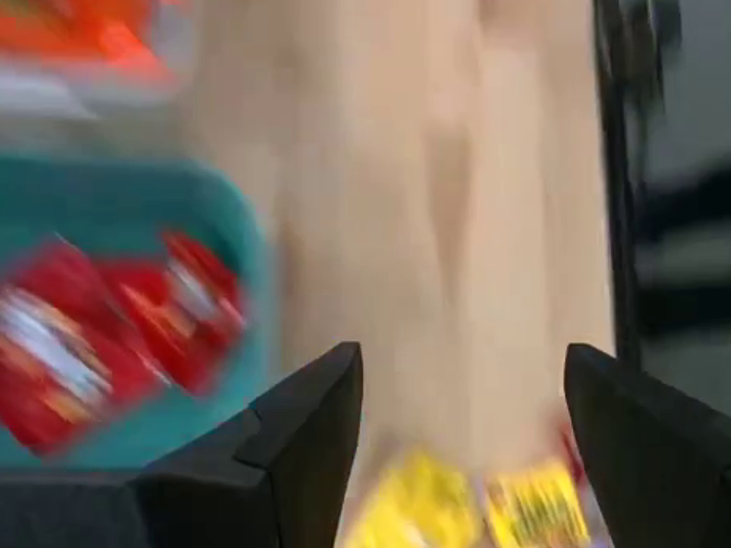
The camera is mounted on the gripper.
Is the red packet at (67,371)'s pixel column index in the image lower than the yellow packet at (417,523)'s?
Yes
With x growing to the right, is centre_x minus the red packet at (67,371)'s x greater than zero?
Yes
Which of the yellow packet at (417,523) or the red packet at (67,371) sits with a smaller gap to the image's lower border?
The yellow packet
